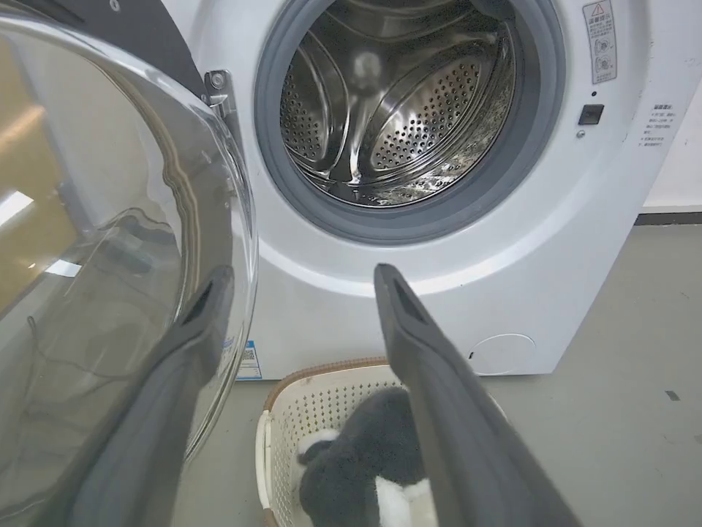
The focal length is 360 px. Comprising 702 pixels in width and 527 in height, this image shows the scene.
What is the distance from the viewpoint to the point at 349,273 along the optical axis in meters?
0.533

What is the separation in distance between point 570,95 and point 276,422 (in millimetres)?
544

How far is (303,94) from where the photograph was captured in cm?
72.7

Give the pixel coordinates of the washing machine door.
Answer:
[30, 257]

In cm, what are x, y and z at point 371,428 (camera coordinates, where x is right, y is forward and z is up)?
(2.7, 49.7, -22.5)

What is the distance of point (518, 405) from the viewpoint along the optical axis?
0.669m

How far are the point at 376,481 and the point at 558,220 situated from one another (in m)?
0.406

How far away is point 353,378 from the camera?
55.8 centimetres

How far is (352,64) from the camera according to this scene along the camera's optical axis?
0.701 meters

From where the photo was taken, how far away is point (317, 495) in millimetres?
457

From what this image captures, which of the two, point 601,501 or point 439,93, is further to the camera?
point 439,93

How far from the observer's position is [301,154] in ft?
2.594

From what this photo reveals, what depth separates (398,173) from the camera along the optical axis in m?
0.804

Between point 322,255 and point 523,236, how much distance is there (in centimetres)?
27.8

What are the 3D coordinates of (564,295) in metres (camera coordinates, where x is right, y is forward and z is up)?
(0.315, 0.563, -0.047)

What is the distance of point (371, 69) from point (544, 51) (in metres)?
0.413

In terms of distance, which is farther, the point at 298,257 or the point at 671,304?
the point at 671,304

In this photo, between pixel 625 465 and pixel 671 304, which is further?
pixel 671 304
